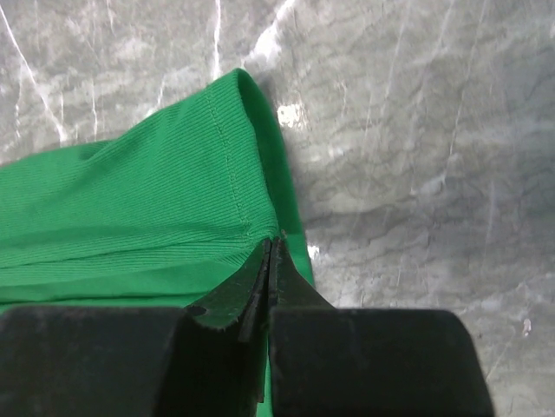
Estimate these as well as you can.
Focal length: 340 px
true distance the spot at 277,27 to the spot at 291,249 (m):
0.11
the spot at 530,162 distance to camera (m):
0.15
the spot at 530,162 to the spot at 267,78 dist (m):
0.13
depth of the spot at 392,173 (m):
0.16
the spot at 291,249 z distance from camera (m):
0.18
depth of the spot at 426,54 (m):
0.15
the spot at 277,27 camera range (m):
0.16
